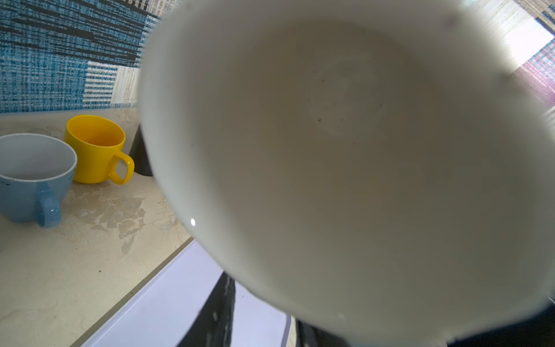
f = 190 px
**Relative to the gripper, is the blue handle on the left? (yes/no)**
Yes.

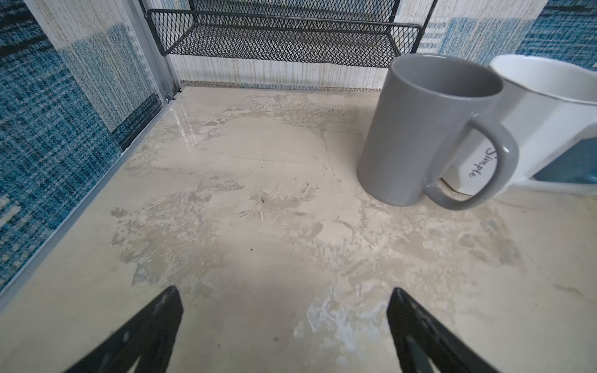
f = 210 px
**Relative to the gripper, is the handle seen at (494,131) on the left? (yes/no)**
No.

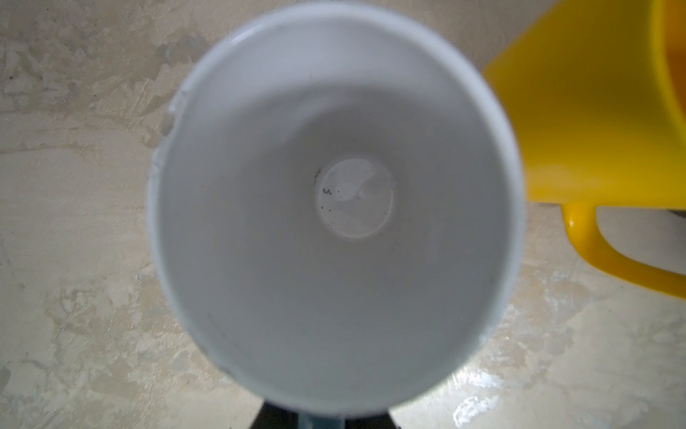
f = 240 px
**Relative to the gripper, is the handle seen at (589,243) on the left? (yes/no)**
No.

